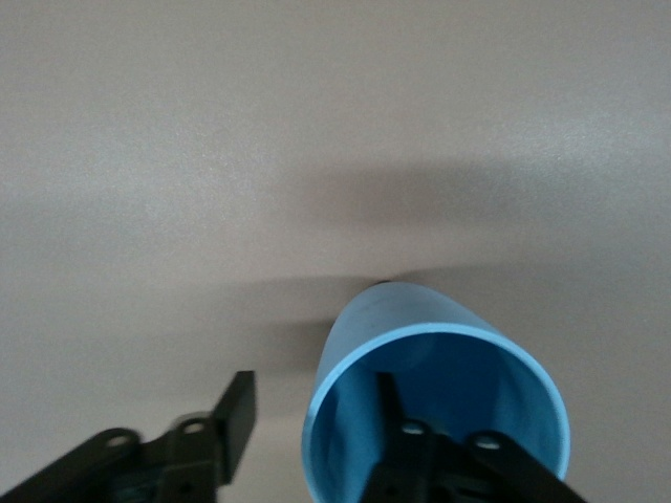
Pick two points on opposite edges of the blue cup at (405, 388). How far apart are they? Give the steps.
Physical span ~ 6.6 cm
Edges: (310, 399), (545, 372)
Span in the image = sqrt((545 - 310)**2 + (399 - 372)**2) = 237 px
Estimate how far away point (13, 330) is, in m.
0.209
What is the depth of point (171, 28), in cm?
18.6
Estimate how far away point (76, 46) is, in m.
0.187
